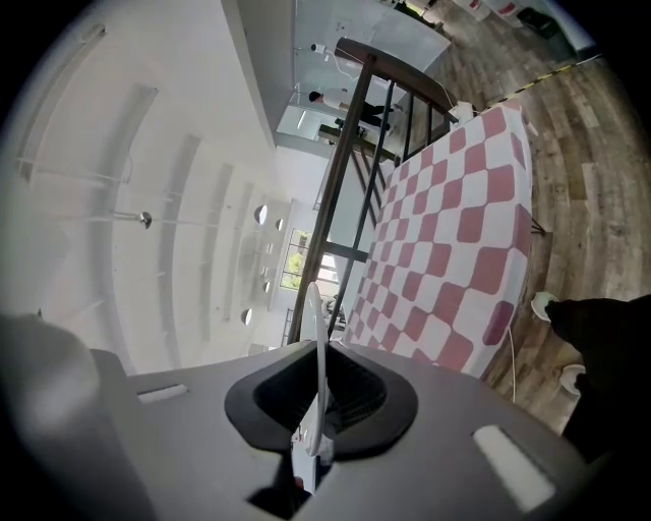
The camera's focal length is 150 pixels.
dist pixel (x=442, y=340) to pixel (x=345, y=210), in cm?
213.8 centimeters
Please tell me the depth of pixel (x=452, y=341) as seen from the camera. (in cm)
24.3 centimeters
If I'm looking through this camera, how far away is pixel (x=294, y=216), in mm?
5894 millimeters
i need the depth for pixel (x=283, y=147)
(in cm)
277.4 centimeters
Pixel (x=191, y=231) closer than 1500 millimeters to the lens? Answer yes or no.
no
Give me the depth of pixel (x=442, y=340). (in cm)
26.6 centimeters
